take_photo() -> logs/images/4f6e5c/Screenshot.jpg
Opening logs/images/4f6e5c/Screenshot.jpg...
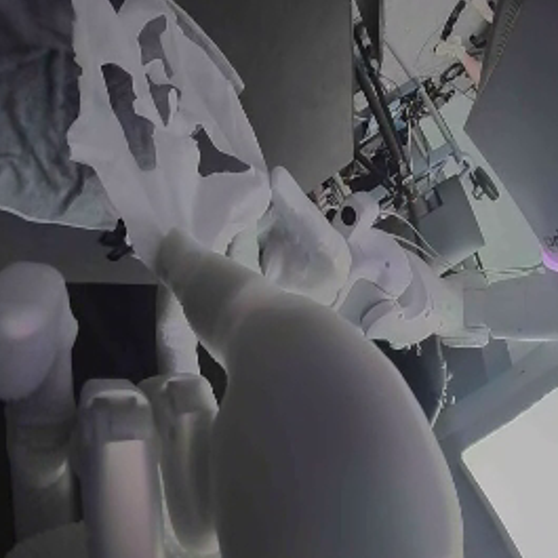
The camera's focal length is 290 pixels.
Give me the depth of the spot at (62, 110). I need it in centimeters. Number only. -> 21.7
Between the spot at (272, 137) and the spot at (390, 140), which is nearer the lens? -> spot at (272, 137)
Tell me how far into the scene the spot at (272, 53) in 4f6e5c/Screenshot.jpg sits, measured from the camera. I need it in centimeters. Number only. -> 33.5
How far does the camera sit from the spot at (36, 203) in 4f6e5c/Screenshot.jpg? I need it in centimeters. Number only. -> 26.5
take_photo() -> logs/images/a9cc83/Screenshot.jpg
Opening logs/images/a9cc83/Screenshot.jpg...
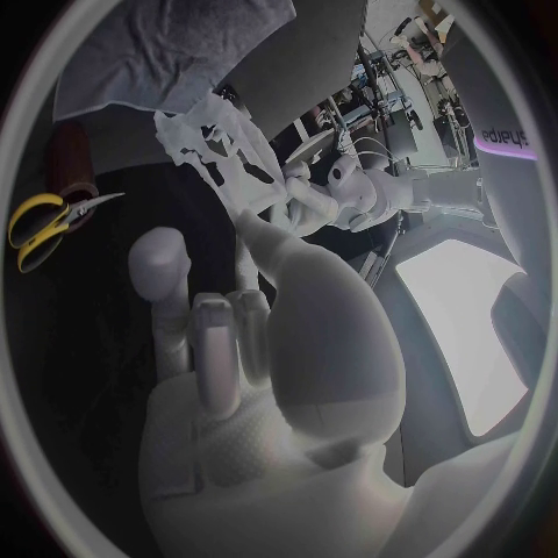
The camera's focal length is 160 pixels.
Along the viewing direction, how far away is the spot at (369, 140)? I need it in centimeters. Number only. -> 90.5
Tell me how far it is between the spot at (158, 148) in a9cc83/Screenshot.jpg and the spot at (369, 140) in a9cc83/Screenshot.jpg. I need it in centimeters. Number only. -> 135.1
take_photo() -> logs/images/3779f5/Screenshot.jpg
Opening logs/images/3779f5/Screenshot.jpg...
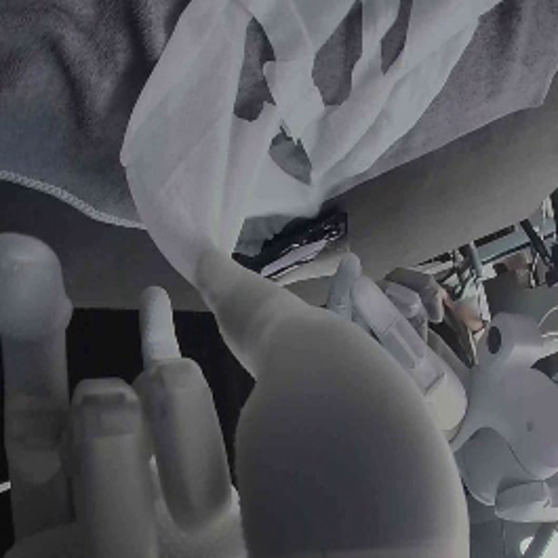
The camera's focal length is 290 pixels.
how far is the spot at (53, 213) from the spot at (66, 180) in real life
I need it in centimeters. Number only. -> 2.9
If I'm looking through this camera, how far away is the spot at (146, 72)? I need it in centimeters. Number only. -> 8.8
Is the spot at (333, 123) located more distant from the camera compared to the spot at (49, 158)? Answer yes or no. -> yes
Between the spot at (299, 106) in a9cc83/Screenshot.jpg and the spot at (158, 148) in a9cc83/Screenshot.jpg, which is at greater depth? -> spot at (299, 106) in a9cc83/Screenshot.jpg
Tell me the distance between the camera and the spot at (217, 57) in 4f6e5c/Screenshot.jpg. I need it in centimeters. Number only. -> 29.4
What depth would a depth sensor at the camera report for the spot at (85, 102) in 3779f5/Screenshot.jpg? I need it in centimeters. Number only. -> 8.3
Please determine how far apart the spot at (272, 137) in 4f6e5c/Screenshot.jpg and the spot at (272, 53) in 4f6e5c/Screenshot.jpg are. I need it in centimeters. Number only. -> 15.4
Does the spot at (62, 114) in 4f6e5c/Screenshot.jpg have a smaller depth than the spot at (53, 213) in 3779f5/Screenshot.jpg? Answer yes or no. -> no
